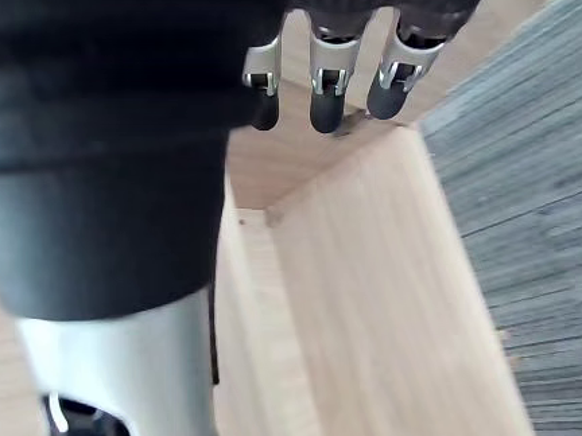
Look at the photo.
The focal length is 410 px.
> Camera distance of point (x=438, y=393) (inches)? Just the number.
25.2
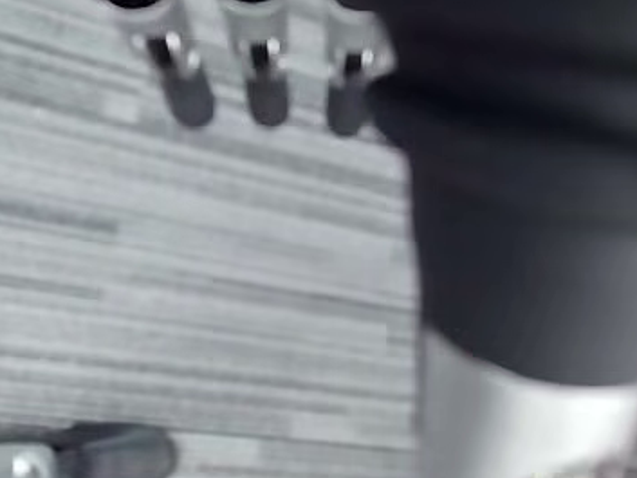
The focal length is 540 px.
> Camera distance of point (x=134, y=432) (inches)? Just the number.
20.4
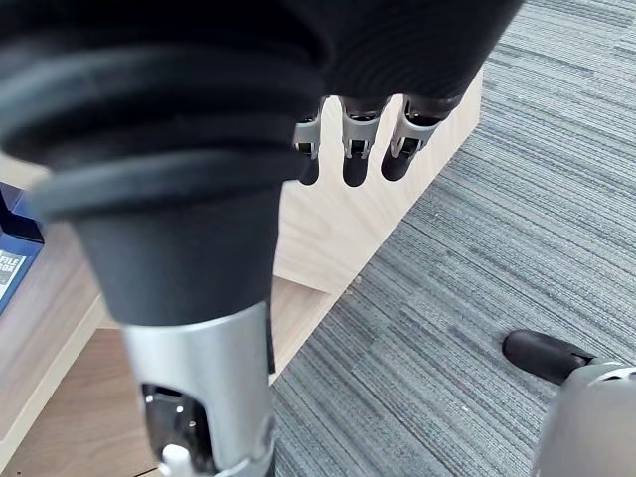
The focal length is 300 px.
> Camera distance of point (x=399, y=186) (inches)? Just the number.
21.4
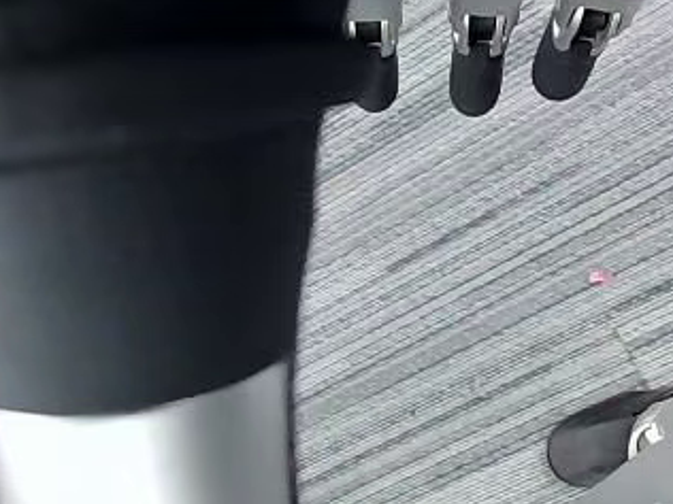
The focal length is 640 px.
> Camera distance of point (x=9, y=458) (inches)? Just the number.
2.1
